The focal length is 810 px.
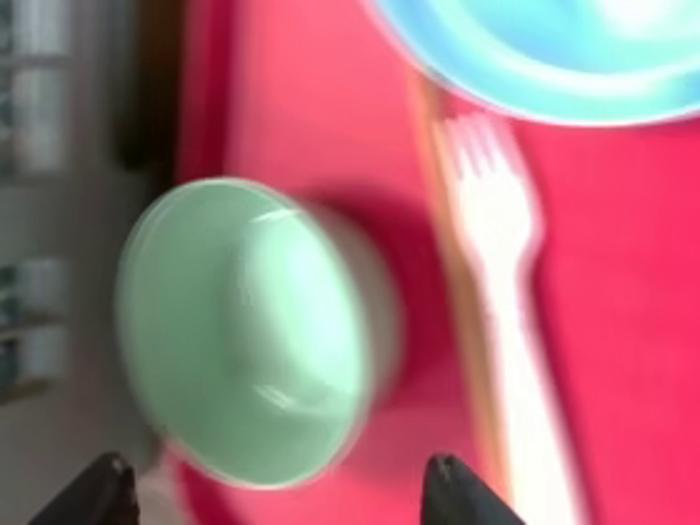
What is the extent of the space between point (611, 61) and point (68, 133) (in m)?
0.220

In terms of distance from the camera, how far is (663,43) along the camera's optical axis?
247 millimetres

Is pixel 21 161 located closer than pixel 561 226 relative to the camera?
No

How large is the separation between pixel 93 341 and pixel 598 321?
8.81 inches

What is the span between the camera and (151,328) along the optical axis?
343 millimetres

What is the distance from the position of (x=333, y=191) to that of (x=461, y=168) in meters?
0.060

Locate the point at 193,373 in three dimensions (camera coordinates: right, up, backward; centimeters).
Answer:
(-6.8, -4.8, -35.2)

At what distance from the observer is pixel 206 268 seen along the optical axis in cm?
34.9

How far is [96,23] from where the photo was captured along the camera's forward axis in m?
0.339

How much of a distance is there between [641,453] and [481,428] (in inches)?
2.18

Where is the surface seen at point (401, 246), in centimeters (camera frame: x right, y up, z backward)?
(1.9, 0.7, -31.7)

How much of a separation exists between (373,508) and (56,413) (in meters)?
0.148

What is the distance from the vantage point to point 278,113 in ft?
1.108

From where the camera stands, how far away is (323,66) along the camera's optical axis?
12.65 inches

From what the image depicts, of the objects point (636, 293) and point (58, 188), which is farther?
point (58, 188)

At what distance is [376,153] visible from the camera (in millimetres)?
315

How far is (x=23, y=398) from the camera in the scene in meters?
0.351

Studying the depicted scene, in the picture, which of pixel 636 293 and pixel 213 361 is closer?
pixel 636 293

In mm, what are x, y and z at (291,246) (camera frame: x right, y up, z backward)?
(-25, 7, -341)

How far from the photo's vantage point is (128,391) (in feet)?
1.316

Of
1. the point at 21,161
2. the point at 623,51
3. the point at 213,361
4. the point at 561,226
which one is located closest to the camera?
the point at 623,51

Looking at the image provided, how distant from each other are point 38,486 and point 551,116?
27.7 centimetres

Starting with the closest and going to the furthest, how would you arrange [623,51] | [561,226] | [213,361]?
[623,51], [561,226], [213,361]
